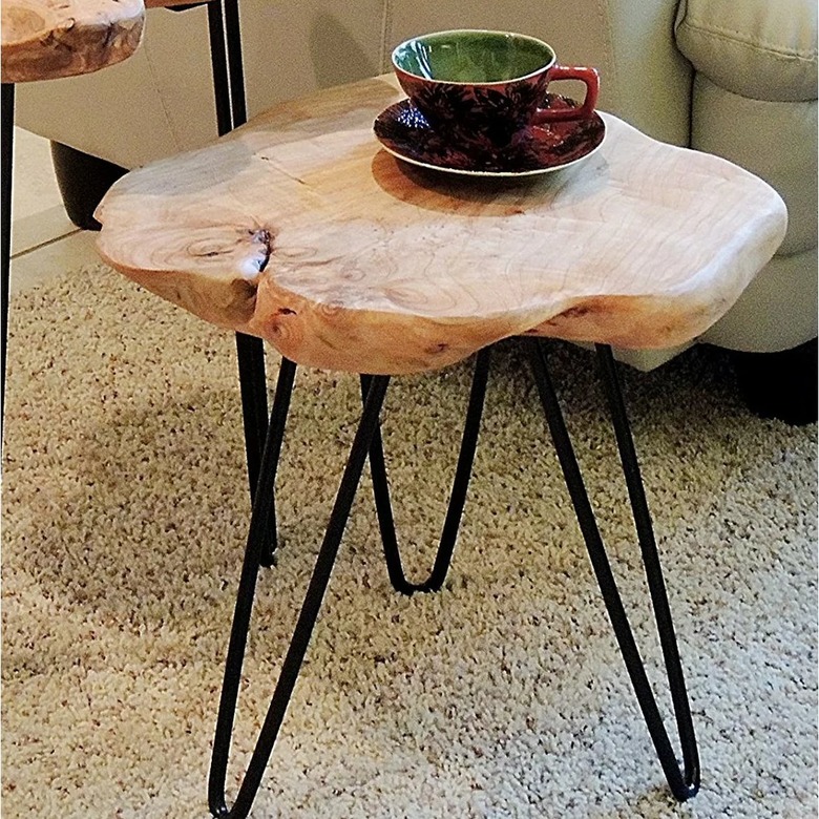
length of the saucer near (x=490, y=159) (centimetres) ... 14
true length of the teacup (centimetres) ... 13
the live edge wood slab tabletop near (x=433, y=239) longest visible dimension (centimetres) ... 41
